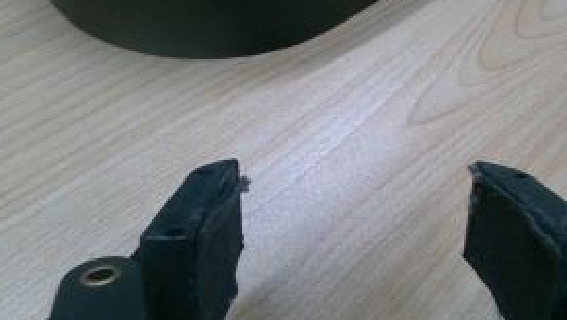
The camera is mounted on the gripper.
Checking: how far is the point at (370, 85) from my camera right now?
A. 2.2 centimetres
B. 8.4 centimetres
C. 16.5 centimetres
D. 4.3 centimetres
C
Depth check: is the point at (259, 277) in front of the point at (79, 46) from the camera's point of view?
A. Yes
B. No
A
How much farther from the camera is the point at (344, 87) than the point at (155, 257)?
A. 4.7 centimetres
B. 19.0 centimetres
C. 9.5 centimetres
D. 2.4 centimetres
C
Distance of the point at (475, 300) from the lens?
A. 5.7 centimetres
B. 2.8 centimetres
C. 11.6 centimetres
C
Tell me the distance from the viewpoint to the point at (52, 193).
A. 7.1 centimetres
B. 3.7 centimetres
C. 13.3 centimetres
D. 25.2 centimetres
C
